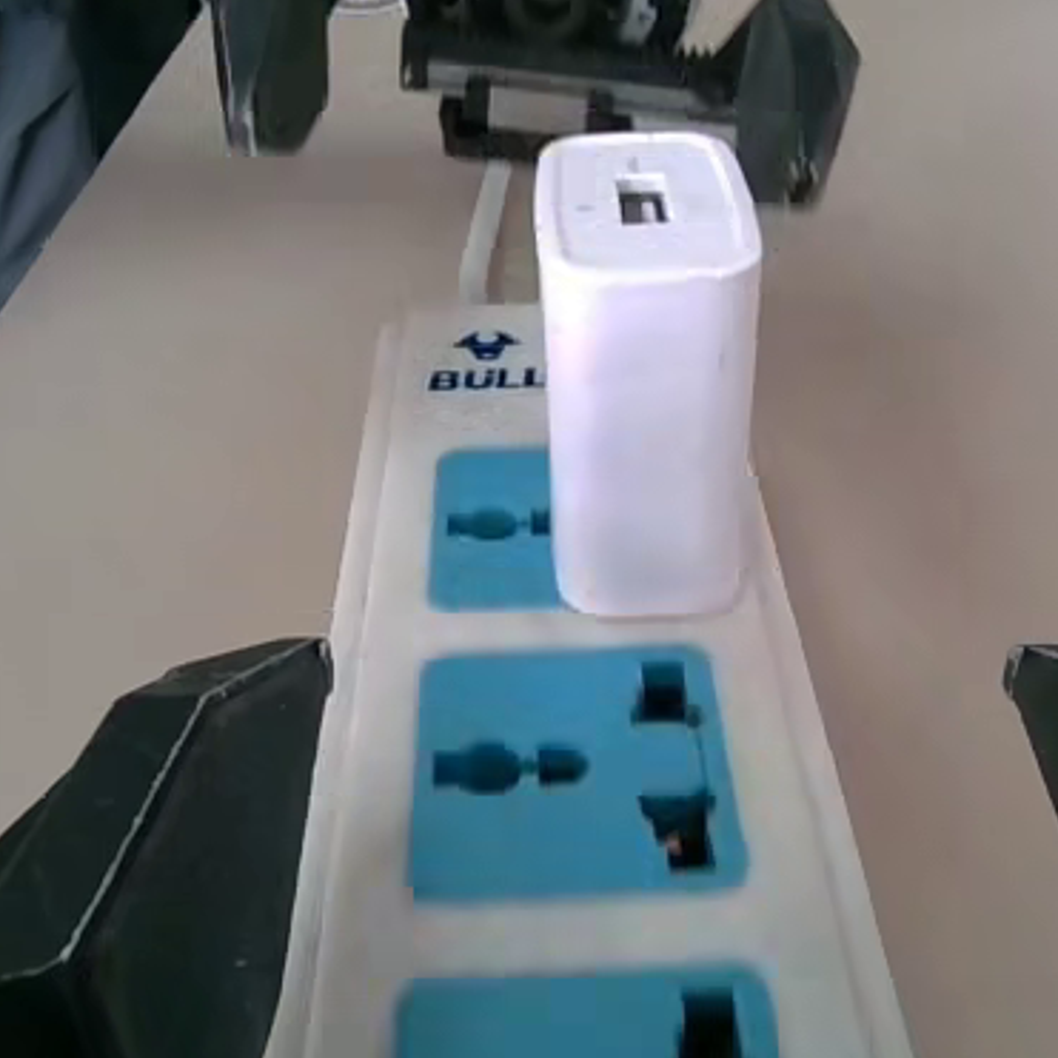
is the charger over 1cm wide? yes
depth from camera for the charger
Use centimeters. From the look of it, the charger is 12.6cm from the camera.
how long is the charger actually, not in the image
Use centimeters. Based on the photo, the length of the charger is estimated at 6.2cm.
